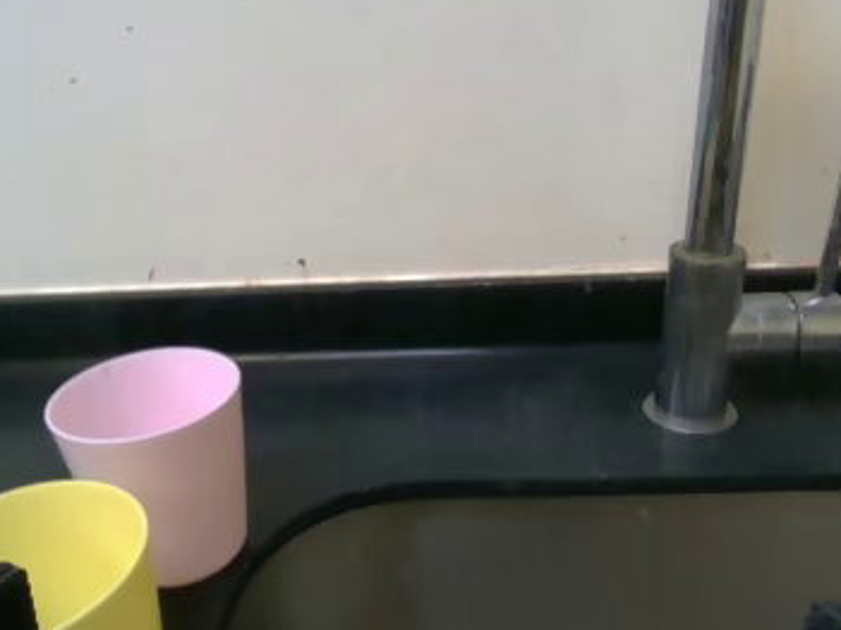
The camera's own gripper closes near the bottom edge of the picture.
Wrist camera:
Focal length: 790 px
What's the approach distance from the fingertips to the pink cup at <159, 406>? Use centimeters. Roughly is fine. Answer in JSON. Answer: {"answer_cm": 22}
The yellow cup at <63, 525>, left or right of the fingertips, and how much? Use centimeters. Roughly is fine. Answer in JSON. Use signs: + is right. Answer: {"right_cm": -12}
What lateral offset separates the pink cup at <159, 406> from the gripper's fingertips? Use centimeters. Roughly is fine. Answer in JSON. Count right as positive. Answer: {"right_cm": -12}
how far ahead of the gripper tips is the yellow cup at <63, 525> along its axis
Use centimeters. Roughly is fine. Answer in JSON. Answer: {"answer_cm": 13}
